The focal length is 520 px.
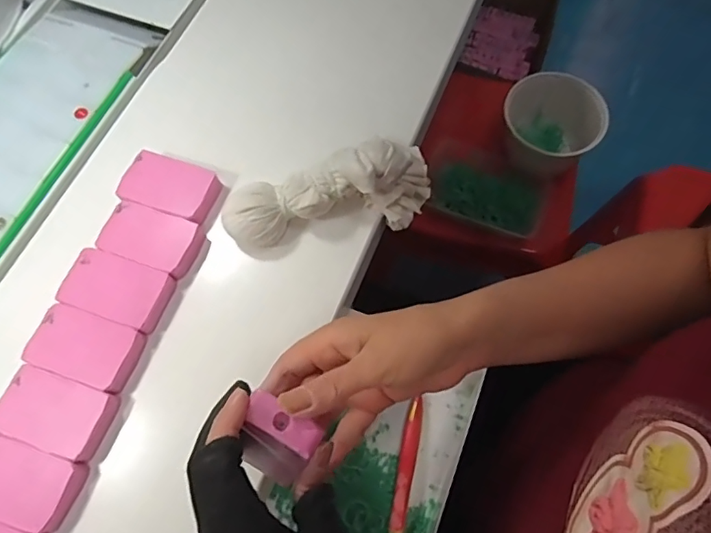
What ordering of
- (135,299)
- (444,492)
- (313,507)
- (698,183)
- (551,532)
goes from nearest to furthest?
(313,507) → (551,532) → (135,299) → (444,492) → (698,183)

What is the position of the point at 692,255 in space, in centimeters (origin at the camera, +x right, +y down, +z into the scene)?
(22.0, -0.7, 32.1)

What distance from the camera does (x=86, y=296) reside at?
0.39 meters

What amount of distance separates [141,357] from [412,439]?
0.23m

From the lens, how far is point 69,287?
1.305 ft

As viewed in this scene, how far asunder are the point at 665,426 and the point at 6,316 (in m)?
0.43

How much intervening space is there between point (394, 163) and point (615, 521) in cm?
26.8

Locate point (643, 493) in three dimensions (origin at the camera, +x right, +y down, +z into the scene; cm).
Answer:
(12.3, 9.7, 21.2)

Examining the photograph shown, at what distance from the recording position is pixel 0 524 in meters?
0.34

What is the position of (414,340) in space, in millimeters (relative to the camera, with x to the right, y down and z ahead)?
(34, 42, 289)

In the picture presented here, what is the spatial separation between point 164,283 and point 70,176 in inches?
5.32

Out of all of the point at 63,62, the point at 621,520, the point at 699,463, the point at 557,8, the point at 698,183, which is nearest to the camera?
the point at 699,463

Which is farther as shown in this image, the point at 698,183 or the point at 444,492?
the point at 698,183

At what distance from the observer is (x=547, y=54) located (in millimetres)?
1430

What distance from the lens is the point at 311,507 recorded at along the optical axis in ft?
0.90

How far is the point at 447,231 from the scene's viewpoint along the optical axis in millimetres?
708

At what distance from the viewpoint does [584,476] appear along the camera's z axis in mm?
264

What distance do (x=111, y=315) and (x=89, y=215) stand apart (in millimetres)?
89

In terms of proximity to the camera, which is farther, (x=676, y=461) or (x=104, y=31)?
(x=104, y=31)

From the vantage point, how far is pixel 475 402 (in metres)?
0.46

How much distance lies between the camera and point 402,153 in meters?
0.40

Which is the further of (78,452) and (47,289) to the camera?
(47,289)

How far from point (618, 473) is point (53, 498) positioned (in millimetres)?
339
